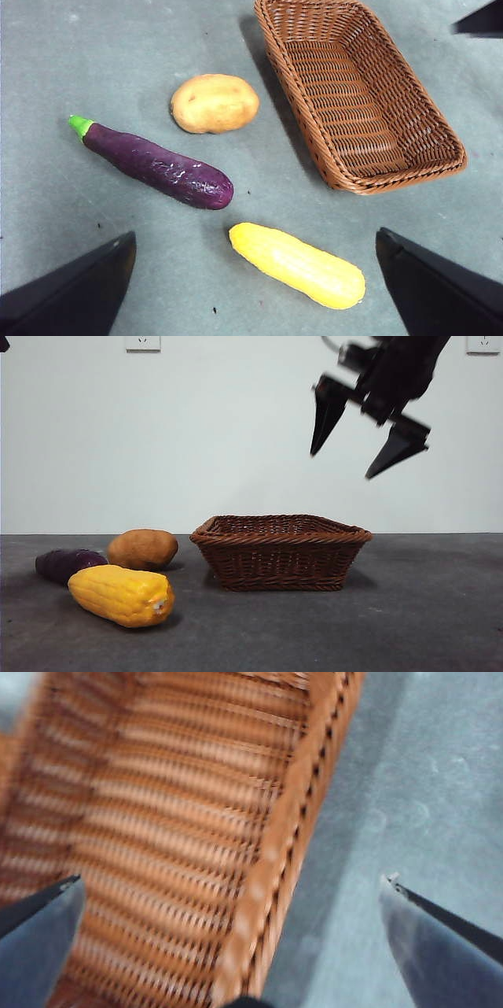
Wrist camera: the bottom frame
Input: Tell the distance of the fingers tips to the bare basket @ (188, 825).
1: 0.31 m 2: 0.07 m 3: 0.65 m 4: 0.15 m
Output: 4: 0.15 m
